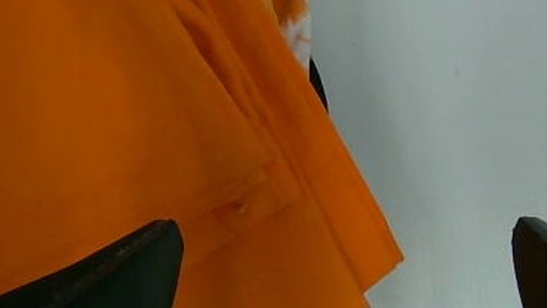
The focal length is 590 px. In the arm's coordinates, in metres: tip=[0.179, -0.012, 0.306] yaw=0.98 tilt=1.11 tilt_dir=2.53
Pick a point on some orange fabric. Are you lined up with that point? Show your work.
Orange fabric: at (79, 75)
Spot straight below the gripper: (338, 266)
Gap right in the picture: about -0.121 m
Gap up in the picture: about 0.083 m
Picture right, in the arm's axes = (cos(yaw), sin(yaw)) = (cos(0.98), sin(0.98)) = (0.557, 0.830)
Picture up, in the arm's axes = (-sin(yaw), cos(yaw)) = (-0.830, 0.557)
Move = gap right * picture right + gap up * picture up = -0.121 * (0.557, 0.830) + 0.083 * (-0.830, 0.557) = (-0.136, -0.054) m
New position = tip + move = (0.179, -0.012) + (-0.136, -0.054) = (0.043, -0.066) m
Length of the move = sqrt((-0.136)^2 + (-0.054)^2) = 0.146 m
Lined up (within 0.02 m)? 0.146 >= 0.02, so no
